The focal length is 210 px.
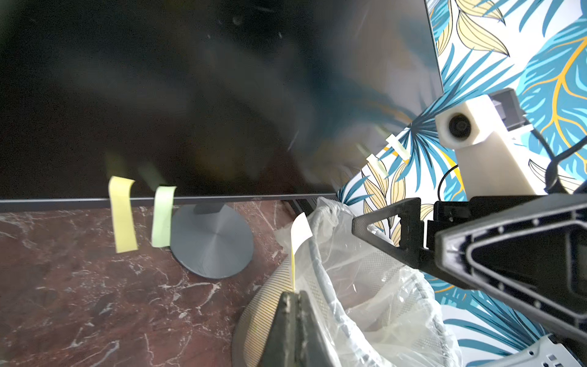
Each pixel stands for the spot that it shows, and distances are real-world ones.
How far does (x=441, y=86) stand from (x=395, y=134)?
124 millimetres

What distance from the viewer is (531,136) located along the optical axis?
551 millimetres

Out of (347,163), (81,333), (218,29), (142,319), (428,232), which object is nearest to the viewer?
(218,29)

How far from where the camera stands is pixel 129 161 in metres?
0.20

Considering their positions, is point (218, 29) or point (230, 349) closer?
point (218, 29)

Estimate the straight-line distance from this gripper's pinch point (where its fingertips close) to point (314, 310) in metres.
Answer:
0.13

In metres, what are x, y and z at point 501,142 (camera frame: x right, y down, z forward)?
(0.153, -0.028, 0.150)

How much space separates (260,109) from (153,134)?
0.11m

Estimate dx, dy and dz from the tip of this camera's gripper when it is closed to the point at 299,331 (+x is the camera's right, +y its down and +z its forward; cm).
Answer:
(0.2, -0.3, -2.5)

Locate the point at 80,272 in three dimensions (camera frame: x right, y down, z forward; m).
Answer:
(-0.321, 0.127, 0.309)

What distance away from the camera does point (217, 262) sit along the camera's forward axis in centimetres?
43.9

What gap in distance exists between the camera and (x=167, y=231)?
0.25 m

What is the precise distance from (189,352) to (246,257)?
19.3 cm

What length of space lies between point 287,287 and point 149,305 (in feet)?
0.80

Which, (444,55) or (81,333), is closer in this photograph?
(81,333)

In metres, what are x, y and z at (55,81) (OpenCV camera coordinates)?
(-0.157, -0.063, 0.135)

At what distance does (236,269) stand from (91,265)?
23.9 cm

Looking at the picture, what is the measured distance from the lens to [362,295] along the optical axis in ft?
1.29

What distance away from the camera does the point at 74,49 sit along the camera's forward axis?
12.9 centimetres

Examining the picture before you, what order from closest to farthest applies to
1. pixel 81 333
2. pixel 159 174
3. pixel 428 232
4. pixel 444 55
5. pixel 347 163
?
pixel 428 232 → pixel 159 174 → pixel 81 333 → pixel 347 163 → pixel 444 55

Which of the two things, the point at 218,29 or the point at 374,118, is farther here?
the point at 374,118

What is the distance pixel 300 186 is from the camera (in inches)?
17.89

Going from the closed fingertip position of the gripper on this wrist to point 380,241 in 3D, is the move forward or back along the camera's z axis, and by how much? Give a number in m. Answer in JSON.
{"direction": "forward", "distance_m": 0.104}

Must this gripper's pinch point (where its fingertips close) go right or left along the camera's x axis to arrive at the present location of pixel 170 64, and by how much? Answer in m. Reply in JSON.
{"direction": "left", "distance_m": 0.096}

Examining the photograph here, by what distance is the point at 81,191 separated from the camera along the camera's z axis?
7.97 inches

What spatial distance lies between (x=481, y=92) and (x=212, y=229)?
2.804 ft

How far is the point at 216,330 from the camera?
0.36 meters
